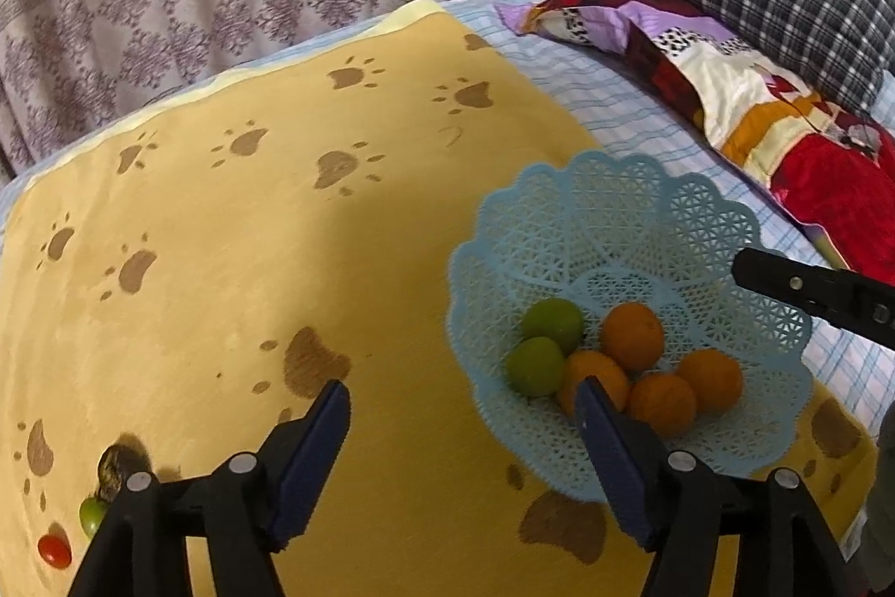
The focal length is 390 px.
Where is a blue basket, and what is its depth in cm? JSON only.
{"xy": [598, 233], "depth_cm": 25.5}
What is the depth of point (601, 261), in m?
0.26
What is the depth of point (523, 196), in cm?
23.0
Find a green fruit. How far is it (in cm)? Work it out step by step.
Position in the image: (556, 319)
Opposite edges: (527, 311), (583, 335)
Size in the image = √((583 − 527)² + (335 − 311)²) = 61 px
Physical size ≈ 3.3 cm
Depth = focal length × physical size ÷ size in the image = 390 × 3.3 ÷ 61 = 21.1 cm
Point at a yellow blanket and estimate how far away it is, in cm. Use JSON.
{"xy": [256, 238], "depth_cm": 25.8}
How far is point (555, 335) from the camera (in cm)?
19.9
